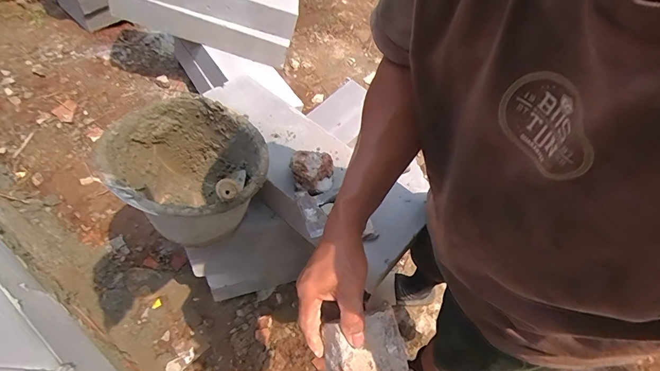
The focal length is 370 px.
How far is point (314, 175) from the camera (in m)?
0.689
